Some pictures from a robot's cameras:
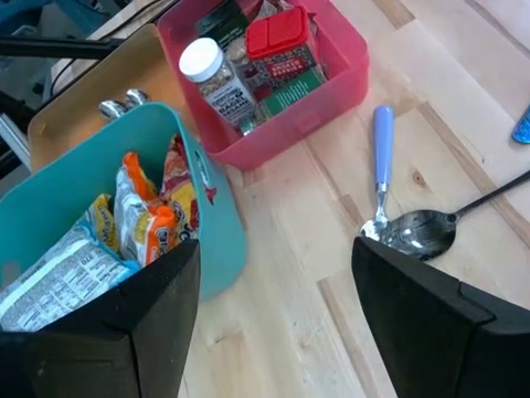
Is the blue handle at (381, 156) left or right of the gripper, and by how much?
11.7 cm right.
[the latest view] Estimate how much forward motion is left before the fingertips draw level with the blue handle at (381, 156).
24.7 cm.
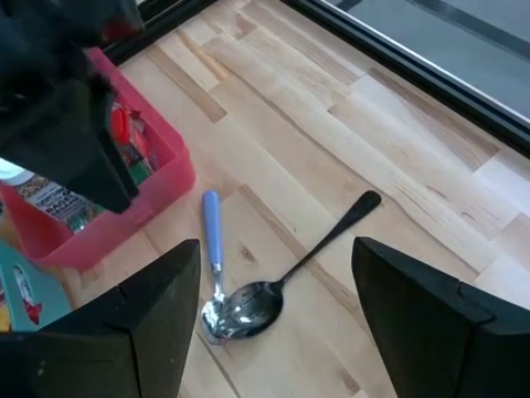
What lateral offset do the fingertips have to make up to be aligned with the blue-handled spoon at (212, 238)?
5.0 cm left.
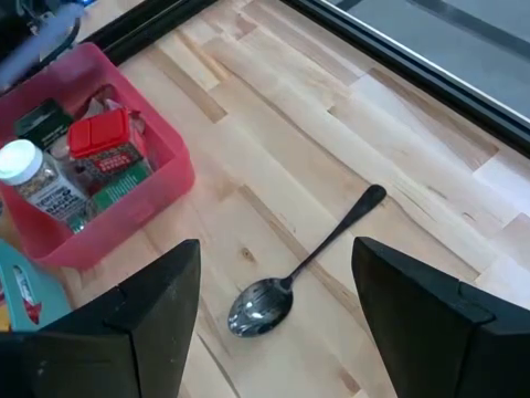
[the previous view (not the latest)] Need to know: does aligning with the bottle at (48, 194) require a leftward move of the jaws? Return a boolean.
True
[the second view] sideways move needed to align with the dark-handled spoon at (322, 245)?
6.1 cm right.
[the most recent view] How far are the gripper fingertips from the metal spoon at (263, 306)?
23.1 cm.
